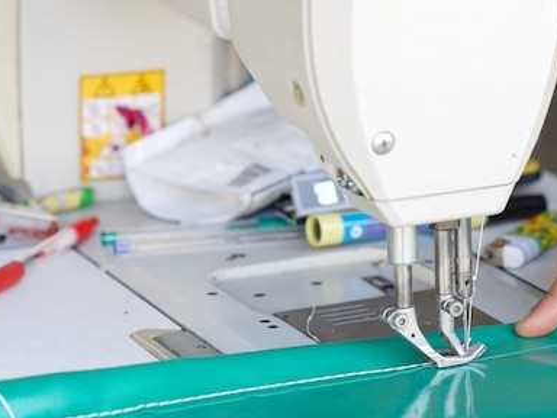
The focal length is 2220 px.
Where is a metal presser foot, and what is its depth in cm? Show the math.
Position in the image: (444, 291)
Edge pixels: (432, 225), (446, 366)
Apparent span = sqrt((446 - 432)^2 + (366 - 225)^2) = 142 px
True span: about 5.4 cm
Distance from the camera = focal length * true span / apparent span = 2220 * 5.4 / 142 = 84.4 cm
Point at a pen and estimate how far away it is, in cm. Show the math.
Position in the image: (192, 231)
Edge pixels: (100, 238), (290, 224)
Apparent span = sqrt((290 - 100)^2 + (238 - 224)^2) = 191 px
True span: about 9.2 cm
Distance from the camera = focal length * true span / apparent span = 2220 * 9.2 / 191 = 106.9 cm
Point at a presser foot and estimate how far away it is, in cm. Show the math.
Position in the image: (424, 346)
Edge pixels: (382, 314), (472, 360)
Apparent span = sqrt((472 - 382)^2 + (360 - 314)^2) = 101 px
True span: about 3.9 cm
Distance from the camera = focal length * true span / apparent span = 2220 * 3.9 / 101 = 85.7 cm
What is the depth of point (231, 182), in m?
1.104
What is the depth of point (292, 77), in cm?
80.5
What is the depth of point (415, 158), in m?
0.809
